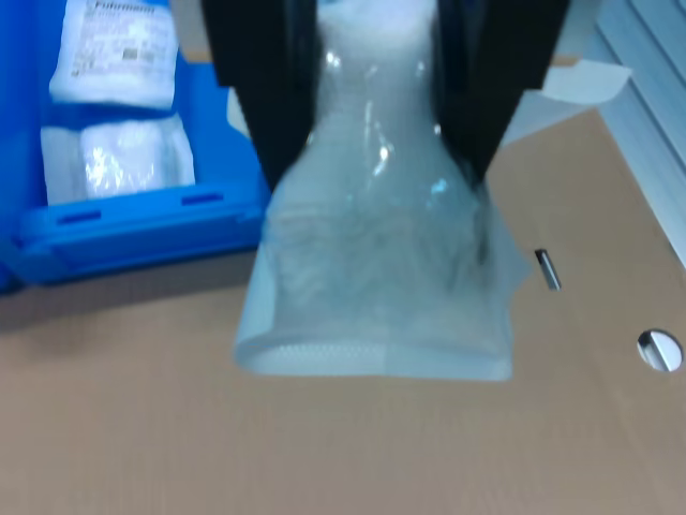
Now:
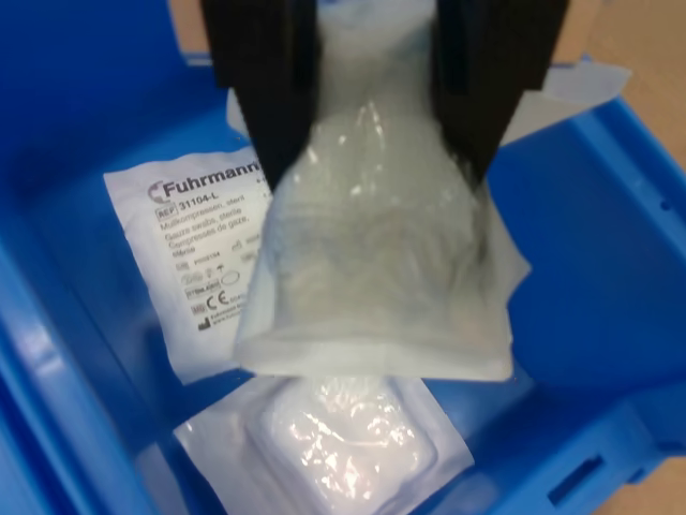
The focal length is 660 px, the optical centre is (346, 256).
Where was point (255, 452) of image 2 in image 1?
[77, 154]
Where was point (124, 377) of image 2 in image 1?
[36, 99]
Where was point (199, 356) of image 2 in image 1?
[64, 86]
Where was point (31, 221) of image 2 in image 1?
[36, 12]
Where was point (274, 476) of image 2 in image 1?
[78, 168]
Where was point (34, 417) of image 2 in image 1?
out of view
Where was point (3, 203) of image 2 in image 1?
out of view
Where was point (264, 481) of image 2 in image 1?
[73, 169]
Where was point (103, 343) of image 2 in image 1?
[34, 78]
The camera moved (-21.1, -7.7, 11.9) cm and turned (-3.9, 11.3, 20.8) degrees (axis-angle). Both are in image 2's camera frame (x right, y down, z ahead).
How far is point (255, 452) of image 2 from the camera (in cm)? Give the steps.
Same point in image 1: (77, 154)
Lens distortion: small
Corrected for the turn = (77, 154) rotated by (3.9, -11.3, -20.8) degrees = (-122, 235)
Disparity in x = -122 - 255 = -377 px
Pixels from centre = -122 - 346 = -468 px
Depth = (focal length * move right - pixels from centre * move ahead) / disparity = (660 * (-21.1) - (-468) * 11.9) / (-377) = (-13926 - (-5569.2)) / (-377) = -8356.8 / (-377) = 22.2 cm
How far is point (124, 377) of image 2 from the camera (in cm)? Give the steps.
Same point in image 1: (36, 99)
Lens distortion: small
Corrected for the turn = (36, 99) rotated by (3.9, -11.3, -20.8) degrees = (-197, 192)
Disparity in x = -197 - 124 = -321 px
Pixels from centre = -197 - 346 = -543 px
Depth = (focal length * move right - pixels from centre * move ahead) / disparity = (660 * (-21.1) - (-543) * 11.9) / (-321) = (-13926 - (-6461.7)) / (-321) = -7464.3 / (-321) = 23.3 cm
